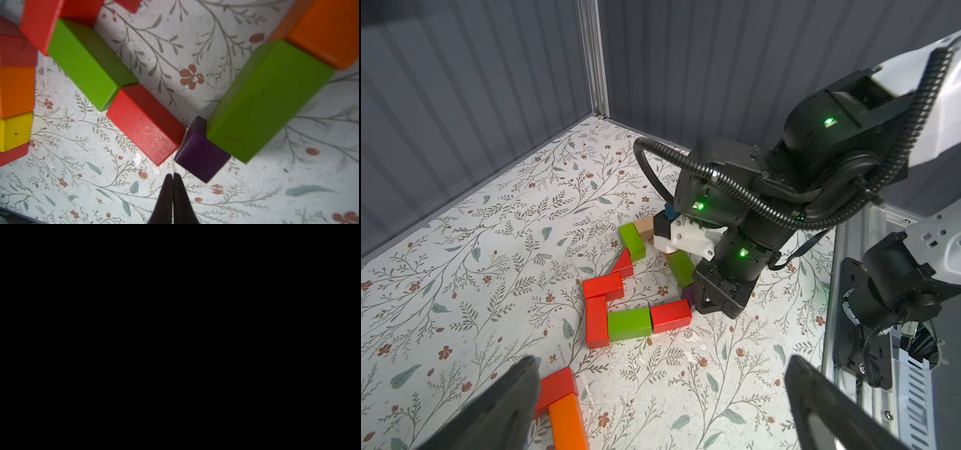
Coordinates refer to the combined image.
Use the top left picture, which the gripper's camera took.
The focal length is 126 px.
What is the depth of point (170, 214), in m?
0.06
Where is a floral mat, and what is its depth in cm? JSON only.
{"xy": [77, 184], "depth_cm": 18.8}
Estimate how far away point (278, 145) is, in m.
0.10
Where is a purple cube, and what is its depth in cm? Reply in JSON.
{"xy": [200, 157], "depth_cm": 8.8}
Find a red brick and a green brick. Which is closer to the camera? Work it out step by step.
Red brick: pixel (143, 124), depth: about 9.3 cm
Green brick: pixel (268, 100), depth: about 6.6 cm
Comparison: 6.6 < 9.3
Answer: green brick
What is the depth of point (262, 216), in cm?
11.8
